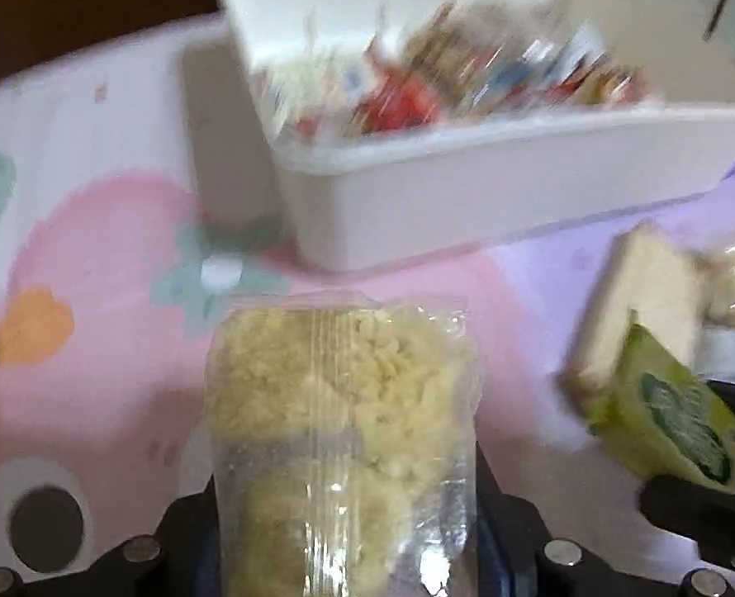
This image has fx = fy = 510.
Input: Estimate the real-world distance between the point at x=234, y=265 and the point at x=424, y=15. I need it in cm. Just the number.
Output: 28.3
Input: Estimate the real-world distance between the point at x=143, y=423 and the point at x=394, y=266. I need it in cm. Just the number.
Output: 14.3
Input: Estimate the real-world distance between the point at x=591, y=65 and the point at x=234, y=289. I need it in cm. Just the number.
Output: 28.5
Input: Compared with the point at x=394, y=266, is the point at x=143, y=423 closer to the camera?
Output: yes
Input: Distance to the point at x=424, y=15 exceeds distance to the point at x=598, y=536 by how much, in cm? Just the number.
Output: 19.8
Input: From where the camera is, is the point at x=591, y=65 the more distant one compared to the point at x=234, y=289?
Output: yes
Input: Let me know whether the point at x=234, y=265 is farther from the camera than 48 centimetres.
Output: no
